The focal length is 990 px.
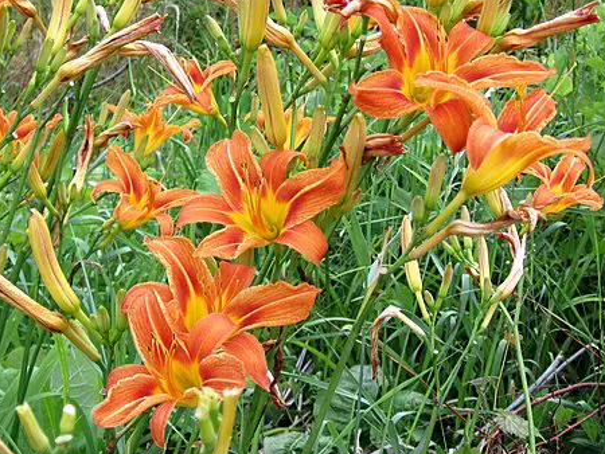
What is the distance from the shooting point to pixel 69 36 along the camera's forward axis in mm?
1231

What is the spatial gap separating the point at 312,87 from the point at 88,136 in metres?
0.36

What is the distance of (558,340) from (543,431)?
1.25ft

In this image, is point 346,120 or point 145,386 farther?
point 346,120

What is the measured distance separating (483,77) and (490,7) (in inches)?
3.5

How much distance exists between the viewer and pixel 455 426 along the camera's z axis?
6.83 ft

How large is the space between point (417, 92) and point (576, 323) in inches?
65.9

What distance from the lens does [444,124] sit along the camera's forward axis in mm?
830

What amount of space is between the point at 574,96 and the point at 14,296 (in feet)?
8.06

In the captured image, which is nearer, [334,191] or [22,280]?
[334,191]

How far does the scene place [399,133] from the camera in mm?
927

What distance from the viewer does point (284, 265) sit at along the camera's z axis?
1048 millimetres

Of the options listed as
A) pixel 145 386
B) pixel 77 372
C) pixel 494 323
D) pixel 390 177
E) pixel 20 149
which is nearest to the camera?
pixel 145 386

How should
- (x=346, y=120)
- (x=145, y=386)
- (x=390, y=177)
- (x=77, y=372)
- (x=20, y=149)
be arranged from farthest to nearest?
(x=390, y=177)
(x=77, y=372)
(x=20, y=149)
(x=346, y=120)
(x=145, y=386)

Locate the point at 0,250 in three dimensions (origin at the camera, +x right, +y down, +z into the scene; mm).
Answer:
(-291, 22, 961)

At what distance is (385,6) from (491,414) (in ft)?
3.57

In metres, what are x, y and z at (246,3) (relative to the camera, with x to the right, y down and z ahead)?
(-0.05, -0.22, 0.95)

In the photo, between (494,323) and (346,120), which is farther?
(494,323)

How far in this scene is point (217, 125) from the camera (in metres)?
2.70

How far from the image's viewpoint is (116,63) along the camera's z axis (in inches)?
171

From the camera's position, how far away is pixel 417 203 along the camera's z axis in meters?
0.87

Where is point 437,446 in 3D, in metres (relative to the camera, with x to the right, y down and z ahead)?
(0.27, 0.44, 1.99)

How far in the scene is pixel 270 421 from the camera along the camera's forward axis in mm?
2077
